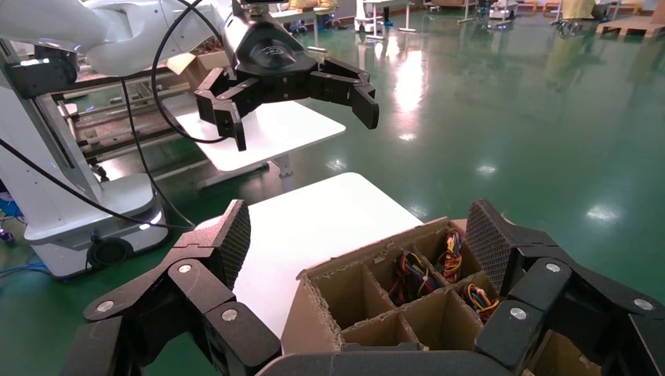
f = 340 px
What's the depth of point (533,172) in this frame? Answer in a sentence.
=> The depth of point (533,172) is 2.34 metres.
Distance from camera: which is greater, point (584,197) or point (452,290)? Answer in a sentence.
=> Measured from the camera, the farther of point (584,197) and point (452,290) is point (584,197).
Compute the depth of point (494,193) in camera coordinates. Answer in a sentence.
=> The scene depth at point (494,193) is 2.17 metres.
Which sits in front relative to the camera, point (104,120) or point (608,265)? Answer in a sentence.
=> Of point (104,120) and point (608,265), the one in front from the camera's view is point (608,265).
